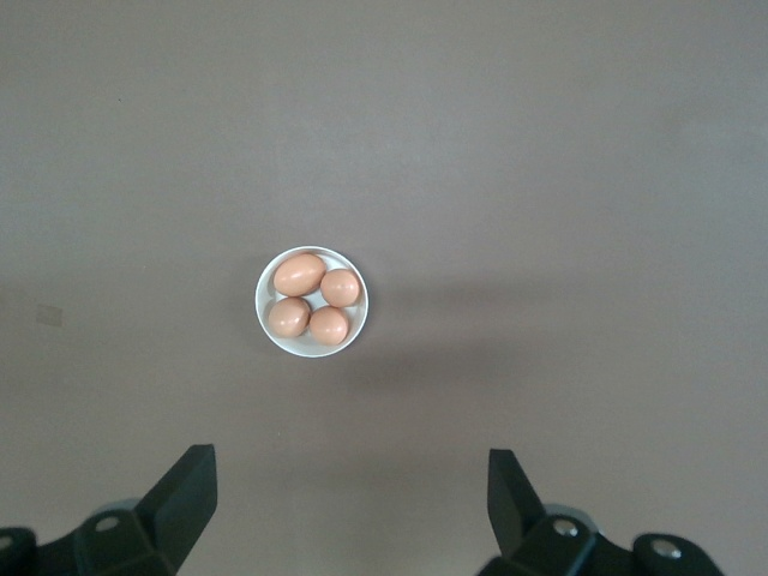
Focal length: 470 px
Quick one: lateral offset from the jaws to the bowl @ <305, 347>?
7.4 cm left
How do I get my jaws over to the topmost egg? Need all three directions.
7.7 cm left / 3.7 cm up / 33.5 cm forward
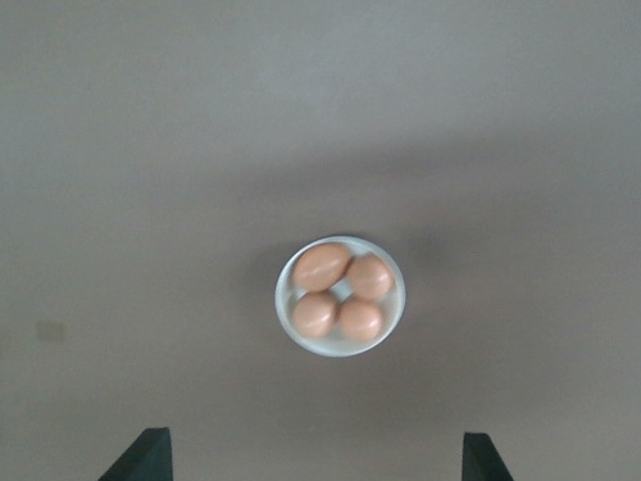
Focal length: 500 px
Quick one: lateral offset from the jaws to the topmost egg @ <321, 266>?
1.8 cm left
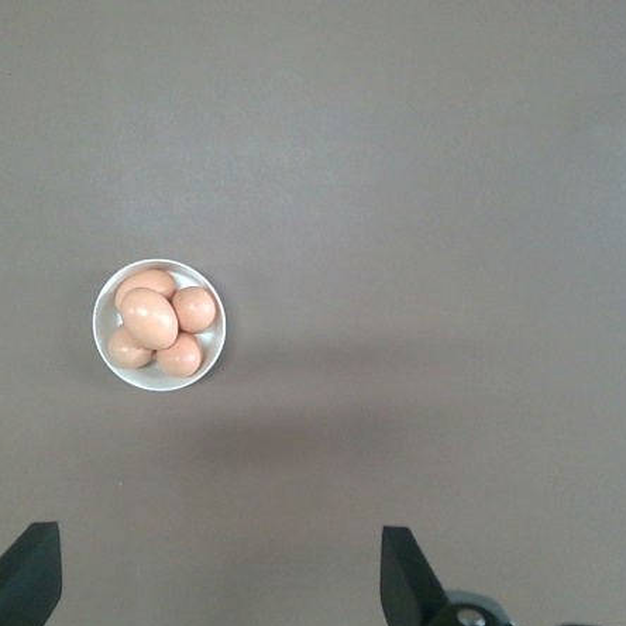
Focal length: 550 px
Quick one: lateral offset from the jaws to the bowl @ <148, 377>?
9.1 cm left
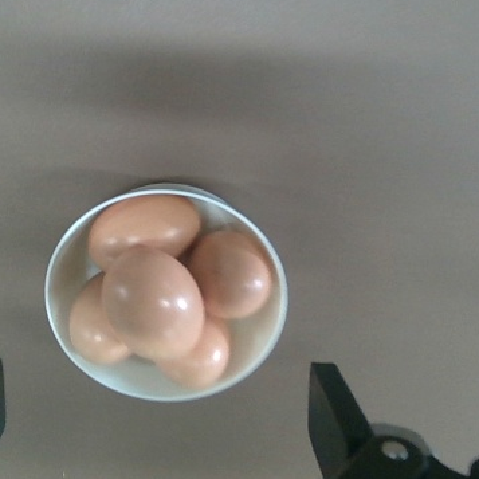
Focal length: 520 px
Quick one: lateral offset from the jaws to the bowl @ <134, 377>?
2.1 cm left
